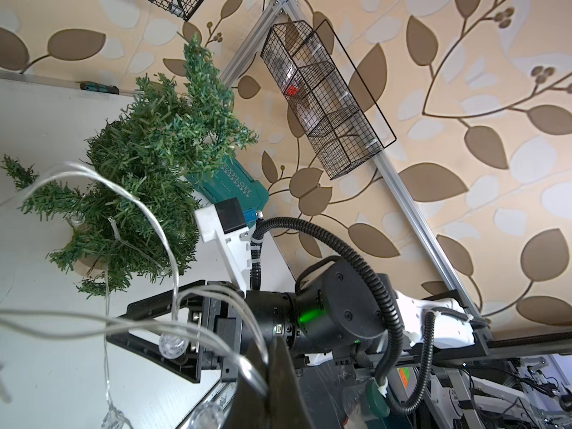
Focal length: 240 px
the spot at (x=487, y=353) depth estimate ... 38.7 cm
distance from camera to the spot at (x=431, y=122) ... 60.2 cm
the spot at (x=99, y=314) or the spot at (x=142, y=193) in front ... the spot at (x=142, y=193)
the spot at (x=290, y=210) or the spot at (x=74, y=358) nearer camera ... the spot at (x=74, y=358)
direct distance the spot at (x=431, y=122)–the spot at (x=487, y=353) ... 45.9 cm
